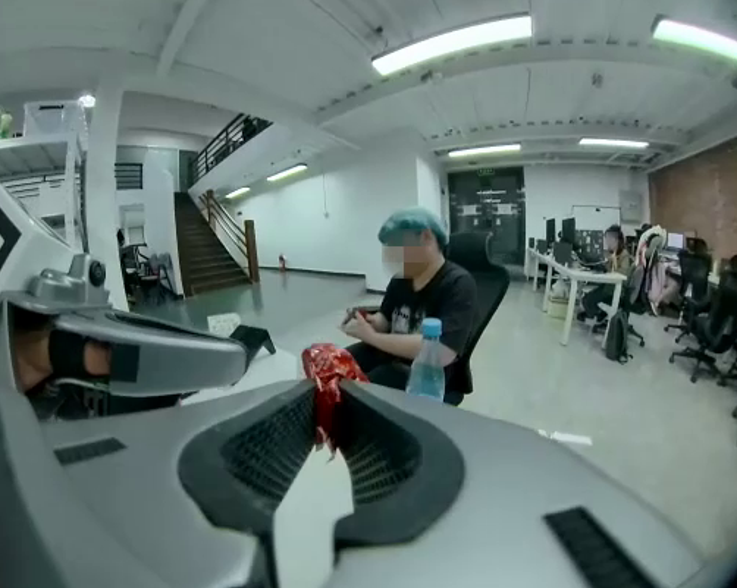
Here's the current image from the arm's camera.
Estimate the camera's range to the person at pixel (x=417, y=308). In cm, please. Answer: Roughly 90 cm from the viewpoint.
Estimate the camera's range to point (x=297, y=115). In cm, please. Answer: Roughly 223 cm from the viewpoint.
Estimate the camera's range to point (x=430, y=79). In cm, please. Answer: Roughly 148 cm from the viewpoint.
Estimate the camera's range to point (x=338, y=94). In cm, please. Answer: Roughly 211 cm from the viewpoint.
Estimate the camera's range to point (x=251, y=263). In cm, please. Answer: Roughly 401 cm from the viewpoint.
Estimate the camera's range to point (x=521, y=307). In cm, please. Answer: Roughly 339 cm from the viewpoint.
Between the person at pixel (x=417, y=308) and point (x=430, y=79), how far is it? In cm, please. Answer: Roughly 207 cm.
